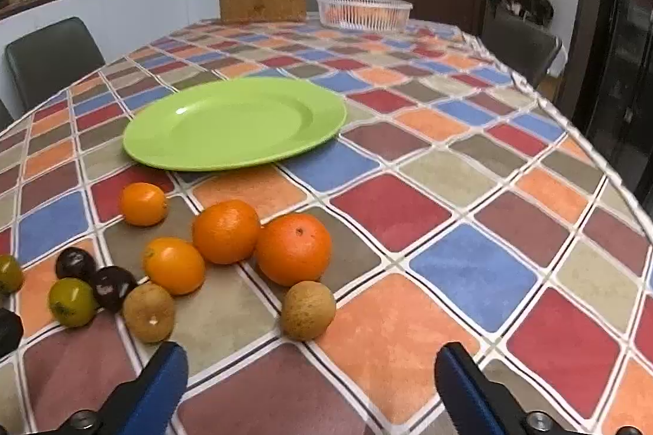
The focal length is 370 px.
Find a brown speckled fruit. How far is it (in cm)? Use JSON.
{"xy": [307, 314], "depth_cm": 16.3}
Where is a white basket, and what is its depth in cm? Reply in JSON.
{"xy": [353, 13], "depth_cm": 78.5}
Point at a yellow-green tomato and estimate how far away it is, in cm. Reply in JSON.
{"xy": [74, 306], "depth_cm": 16.2}
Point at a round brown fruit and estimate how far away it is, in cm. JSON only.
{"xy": [149, 306], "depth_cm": 16.1}
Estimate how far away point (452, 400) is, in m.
0.095
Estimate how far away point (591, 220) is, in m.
0.250
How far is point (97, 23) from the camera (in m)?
1.093
